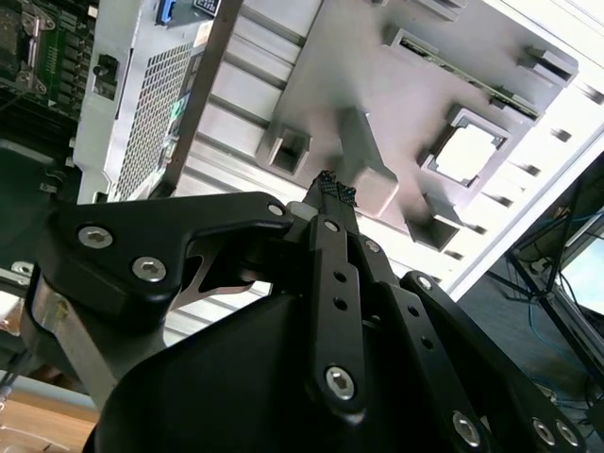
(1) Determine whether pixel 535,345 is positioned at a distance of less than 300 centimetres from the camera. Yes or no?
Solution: yes
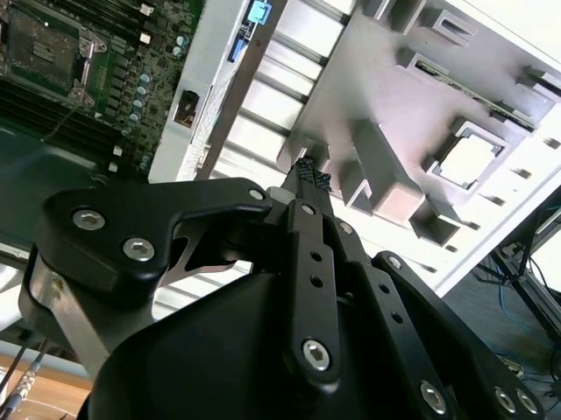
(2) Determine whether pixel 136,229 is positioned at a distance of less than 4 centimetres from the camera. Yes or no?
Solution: no
